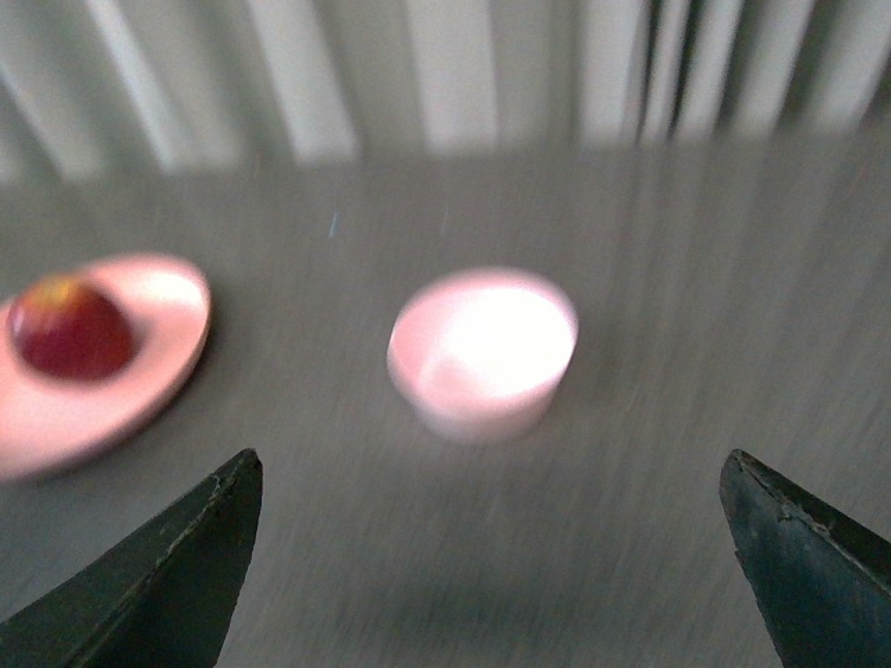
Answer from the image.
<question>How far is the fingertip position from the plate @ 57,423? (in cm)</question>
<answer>41.2</answer>
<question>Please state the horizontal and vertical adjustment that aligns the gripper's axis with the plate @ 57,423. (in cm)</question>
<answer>left 28.8, then down 17.9</answer>
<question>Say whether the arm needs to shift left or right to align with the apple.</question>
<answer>left</answer>
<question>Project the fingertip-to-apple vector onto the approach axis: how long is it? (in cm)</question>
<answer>26.4</answer>
